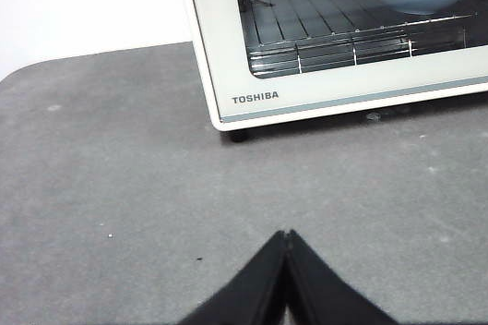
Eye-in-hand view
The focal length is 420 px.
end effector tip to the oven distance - 27.4 centimeters
